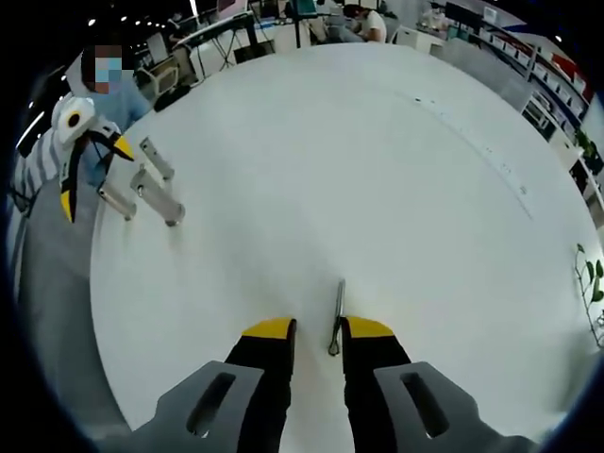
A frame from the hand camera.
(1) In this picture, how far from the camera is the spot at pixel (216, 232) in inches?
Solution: 6.3 inches
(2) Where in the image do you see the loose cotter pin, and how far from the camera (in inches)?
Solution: (336, 316), 4.9 inches
